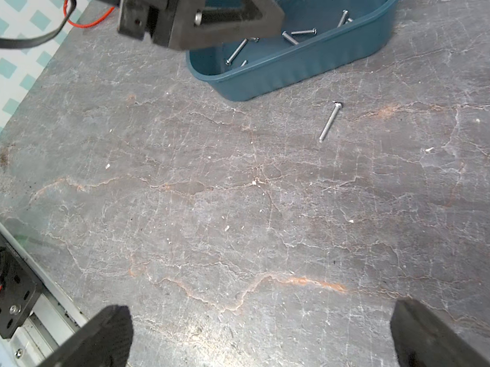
<question>Say how far the tool tip is from the screw located at (338, 105). I need it in m.</question>
<answer>0.260 meters.</answer>
